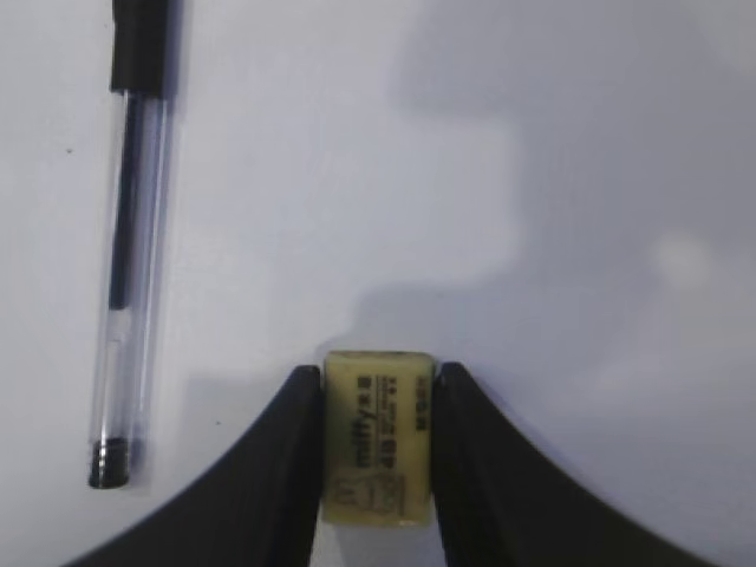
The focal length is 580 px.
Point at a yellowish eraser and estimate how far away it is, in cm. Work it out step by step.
Pixel: (376, 390)
Opposite edges: (376, 526), (380, 352)
Size in pixels = √((380 - 376)² + (526 - 352)²) = 174 px
Physical size ≈ 3.2 cm
Depth = focal length · physical size / size in pixels = 580 · 3.2 / 174 = 10.7 cm
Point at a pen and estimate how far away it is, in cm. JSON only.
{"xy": [137, 79], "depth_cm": 12.5}
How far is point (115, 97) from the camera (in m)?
0.131
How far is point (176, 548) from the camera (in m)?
0.062
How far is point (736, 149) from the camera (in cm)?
12.1
